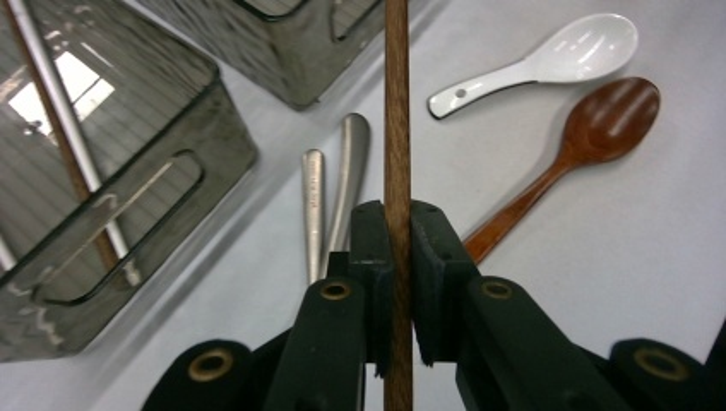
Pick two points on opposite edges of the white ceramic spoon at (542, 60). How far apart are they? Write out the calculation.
True span ≈ 12.3 cm
Endpoints: (443, 89), (636, 34)
Span in pixels = sqrt((636 - 443)^2 + (89 - 34)^2) = 201 px
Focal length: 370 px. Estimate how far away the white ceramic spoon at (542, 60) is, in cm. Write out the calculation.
Depth = focal length * true span / span in pixels = 370 * 12.3 / 201 = 22.6 cm
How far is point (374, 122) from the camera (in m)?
0.23
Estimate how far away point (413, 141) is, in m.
0.23
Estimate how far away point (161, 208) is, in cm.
21.4
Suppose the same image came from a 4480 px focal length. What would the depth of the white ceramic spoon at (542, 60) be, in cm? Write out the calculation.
Depth = focal length * true span / span in pixels = 4480 * 12.3 / 201 = 274.1 cm
